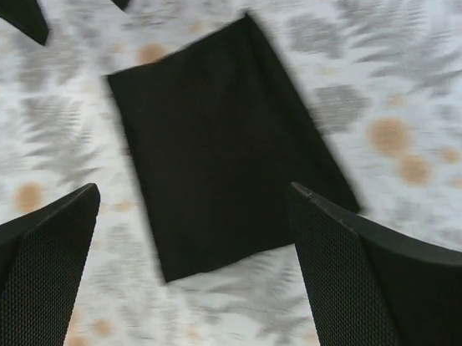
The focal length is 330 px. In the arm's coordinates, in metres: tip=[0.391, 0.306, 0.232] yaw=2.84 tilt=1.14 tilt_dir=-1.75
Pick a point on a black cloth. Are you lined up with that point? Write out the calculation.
Black cloth: pixel (221, 132)
Going straight down, the gripper lands at: (243, 216)
Gap right in the picture ≈ -0.022 m
Gap up in the picture ≈ 0.094 m
Picture right, in the arm's axes = (cos(yaw), sin(yaw)) = (cos(2.84), sin(2.84)) = (-0.955, 0.297)
Picture up, in the arm's axes = (-sin(yaw), cos(yaw)) = (-0.297, -0.955)
Move = gap right · picture right + gap up · picture up = -0.022 · (-0.955, 0.297) + 0.094 · (-0.297, -0.955) = (-0.007, -0.096) m
Target = tip + move = (0.391, 0.306) + (-0.007, -0.096) = (0.384, 0.210) m
Distance to move = √((-0.007)² + (-0.096)²) = 0.096 m
Lined up (within 0.02 m)? 0.096 ≥ 0.02, so no
